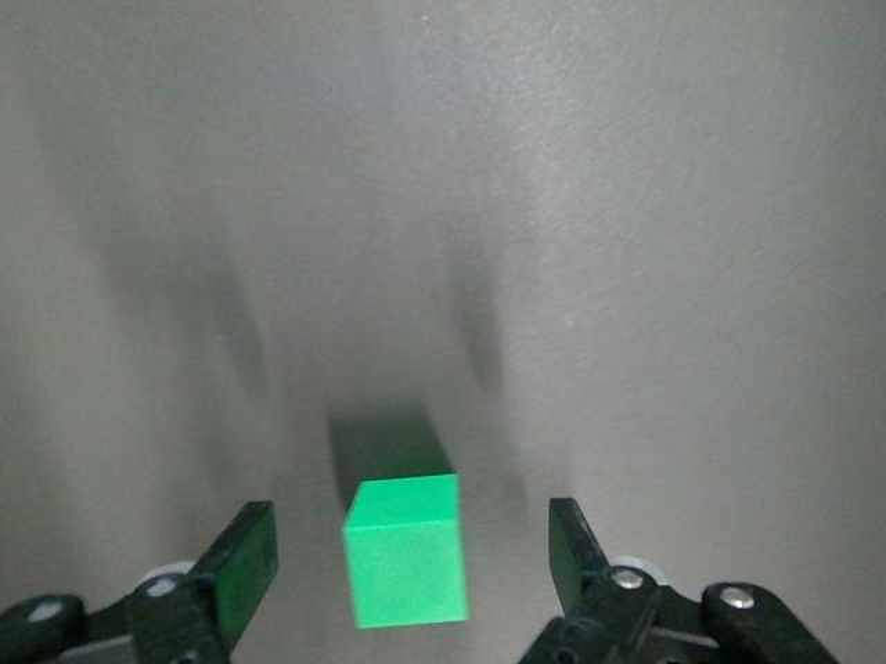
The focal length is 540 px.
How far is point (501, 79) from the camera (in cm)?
16.5
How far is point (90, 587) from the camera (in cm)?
19.3
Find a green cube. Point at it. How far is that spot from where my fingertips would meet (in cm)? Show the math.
Where the fingertips would meet: pixel (413, 540), depth ≈ 16.4 cm
Green cube: pixel (402, 531), depth ≈ 16.0 cm
Forward = object depth - fingertip depth = 16.0 - 16.4 = -0.4 cm
Right of the fingertips ≈ -0.3 cm
Down from the fingertips ≈ -0.4 cm
Total distance = √(forward² + right² + down²) = √((-0.4)² + (-0.3)² + (-0.4)²) = 0.6 cm
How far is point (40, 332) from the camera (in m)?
0.18
